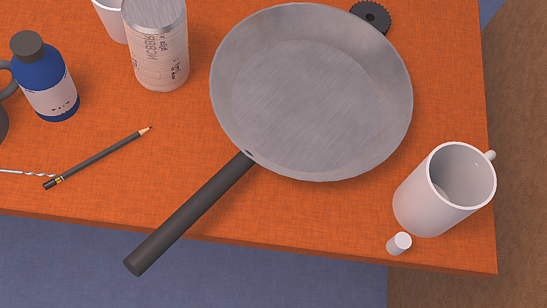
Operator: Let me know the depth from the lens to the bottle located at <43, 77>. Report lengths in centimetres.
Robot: 52.9
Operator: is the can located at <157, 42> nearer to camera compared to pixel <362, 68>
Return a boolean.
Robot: true
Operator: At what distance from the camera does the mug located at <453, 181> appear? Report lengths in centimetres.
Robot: 59.6
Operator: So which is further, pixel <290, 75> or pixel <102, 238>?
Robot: pixel <102, 238>
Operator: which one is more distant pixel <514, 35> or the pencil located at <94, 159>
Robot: pixel <514, 35>
